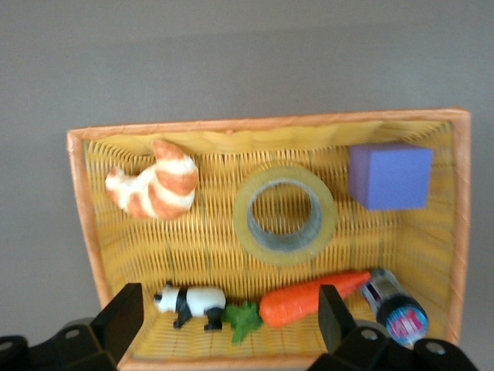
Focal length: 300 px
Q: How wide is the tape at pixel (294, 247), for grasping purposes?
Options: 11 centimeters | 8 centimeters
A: 11 centimeters
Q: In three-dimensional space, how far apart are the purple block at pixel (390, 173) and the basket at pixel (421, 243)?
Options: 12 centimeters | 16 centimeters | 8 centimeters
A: 12 centimeters
